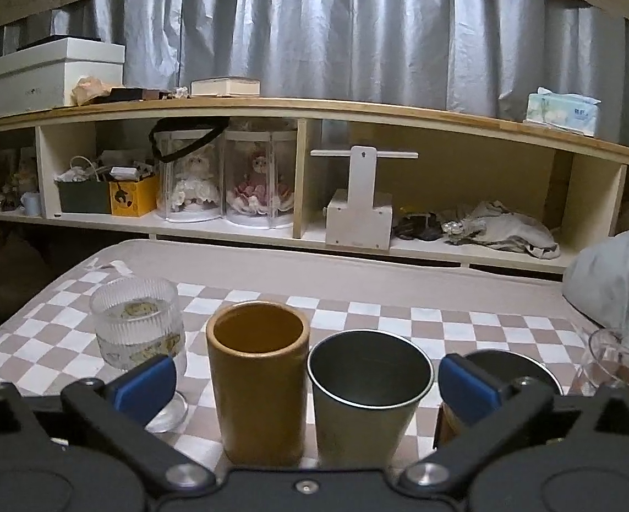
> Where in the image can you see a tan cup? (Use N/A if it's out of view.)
[256, 381]
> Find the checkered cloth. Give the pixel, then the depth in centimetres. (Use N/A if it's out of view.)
[467, 331], 47.6 centimeters
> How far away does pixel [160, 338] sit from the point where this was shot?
about 28.3 centimeters
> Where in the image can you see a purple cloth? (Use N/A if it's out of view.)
N/A
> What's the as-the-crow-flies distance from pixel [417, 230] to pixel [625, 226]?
about 57.5 centimeters
